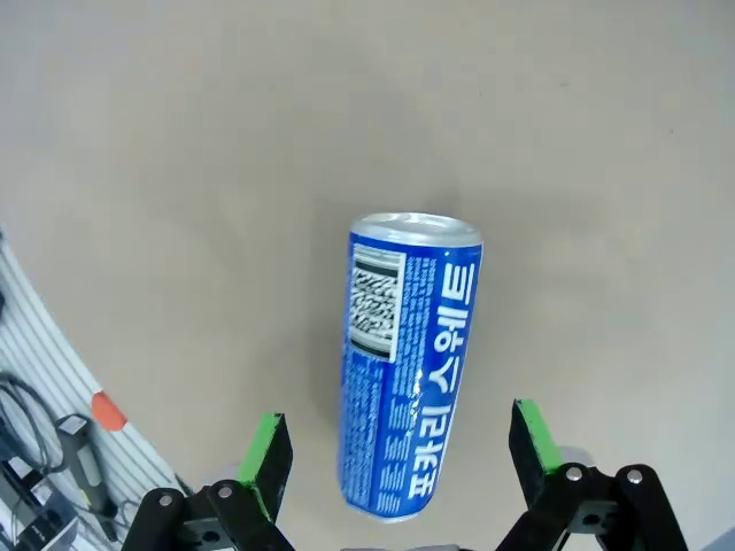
1. What's the 3D distance pixel (171, 356) to pixel (708, 274)? Reply in plain English.
Looks like 0.310 m.
2. camera to pixel (708, 274) distance pls
Reply in plain English.
0.165 m.
3. Pixel (387, 375) — depth? Reply in plain English.
That's 0.153 m.
4. Identify whichever of pixel (121, 16) and pixel (511, 24) lies farther from the camera. Reply in plain English.
Pixel (121, 16), I'd say.
